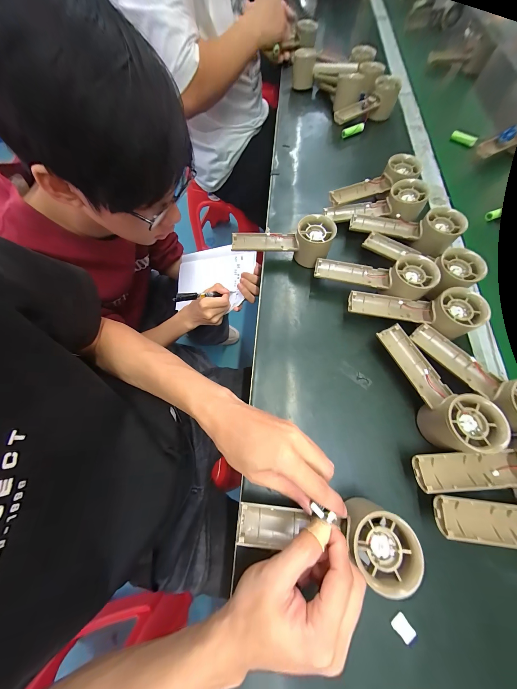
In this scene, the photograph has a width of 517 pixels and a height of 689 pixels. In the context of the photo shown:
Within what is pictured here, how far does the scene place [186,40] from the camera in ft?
1.402

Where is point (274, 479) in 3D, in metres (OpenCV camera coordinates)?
(0.015, 0.128, 0.209)

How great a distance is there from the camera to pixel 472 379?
271mm

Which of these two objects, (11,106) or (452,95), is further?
(452,95)

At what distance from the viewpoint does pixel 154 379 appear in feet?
0.877

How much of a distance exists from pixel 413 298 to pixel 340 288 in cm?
10.0

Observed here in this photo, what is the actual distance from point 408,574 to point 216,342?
950 millimetres

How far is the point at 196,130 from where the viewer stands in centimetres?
68.4

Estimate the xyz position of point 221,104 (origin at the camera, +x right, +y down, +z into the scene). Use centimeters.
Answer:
(-11.6, -74.3, 68.5)

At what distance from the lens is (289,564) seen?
172mm

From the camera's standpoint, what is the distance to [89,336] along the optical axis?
246 millimetres

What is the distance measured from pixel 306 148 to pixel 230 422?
2.053 ft

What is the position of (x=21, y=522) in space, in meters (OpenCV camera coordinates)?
(-0.202, 0.151, 0.188)

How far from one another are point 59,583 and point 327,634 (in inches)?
9.72

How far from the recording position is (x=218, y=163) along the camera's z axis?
746mm

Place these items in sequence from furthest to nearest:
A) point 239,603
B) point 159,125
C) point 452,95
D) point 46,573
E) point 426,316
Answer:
point 452,95 → point 426,316 → point 159,125 → point 46,573 → point 239,603

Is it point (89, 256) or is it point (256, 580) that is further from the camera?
point (89, 256)

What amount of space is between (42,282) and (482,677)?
0.563 m

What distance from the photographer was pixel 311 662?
14.3cm

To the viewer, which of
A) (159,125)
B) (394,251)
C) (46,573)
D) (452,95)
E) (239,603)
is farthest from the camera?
(452,95)

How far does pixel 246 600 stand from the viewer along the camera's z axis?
0.171 meters

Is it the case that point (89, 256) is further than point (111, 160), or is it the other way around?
point (89, 256)

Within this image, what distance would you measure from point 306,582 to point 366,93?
88.2cm
